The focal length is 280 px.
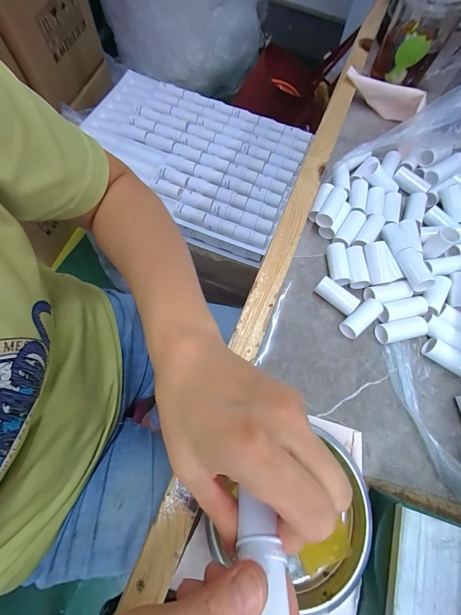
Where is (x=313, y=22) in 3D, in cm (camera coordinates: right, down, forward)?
(38.1, -130.3, 127.2)

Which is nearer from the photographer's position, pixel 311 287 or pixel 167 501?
pixel 167 501

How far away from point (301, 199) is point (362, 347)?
181mm

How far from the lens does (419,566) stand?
0.623 ft

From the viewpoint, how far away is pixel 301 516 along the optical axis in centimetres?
11.3

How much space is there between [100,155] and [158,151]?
1.089ft

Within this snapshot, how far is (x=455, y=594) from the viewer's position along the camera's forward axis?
185 mm

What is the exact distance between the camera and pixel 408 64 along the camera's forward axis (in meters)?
0.40

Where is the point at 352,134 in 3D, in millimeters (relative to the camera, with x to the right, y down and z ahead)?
(179, -254, 408)

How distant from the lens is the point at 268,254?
0.30 metres

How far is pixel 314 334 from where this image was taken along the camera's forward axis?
0.975ft

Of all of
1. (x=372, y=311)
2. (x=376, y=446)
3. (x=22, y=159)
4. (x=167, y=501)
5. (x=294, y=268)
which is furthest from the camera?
(x=294, y=268)

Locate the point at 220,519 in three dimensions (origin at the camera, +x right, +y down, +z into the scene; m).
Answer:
(-0.005, 0.113, 0.149)

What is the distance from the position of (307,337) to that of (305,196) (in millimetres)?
168

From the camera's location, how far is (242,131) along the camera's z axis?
553 millimetres

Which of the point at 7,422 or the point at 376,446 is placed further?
the point at 376,446

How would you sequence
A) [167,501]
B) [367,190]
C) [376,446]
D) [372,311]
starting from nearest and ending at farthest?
[167,501]
[376,446]
[372,311]
[367,190]

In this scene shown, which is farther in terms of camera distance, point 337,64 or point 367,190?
point 337,64

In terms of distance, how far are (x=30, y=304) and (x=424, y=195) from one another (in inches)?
17.32

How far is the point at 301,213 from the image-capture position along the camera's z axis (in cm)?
31.7

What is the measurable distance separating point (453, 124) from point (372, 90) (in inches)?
5.16

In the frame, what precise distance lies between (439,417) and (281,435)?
240mm

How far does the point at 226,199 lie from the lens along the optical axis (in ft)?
1.65
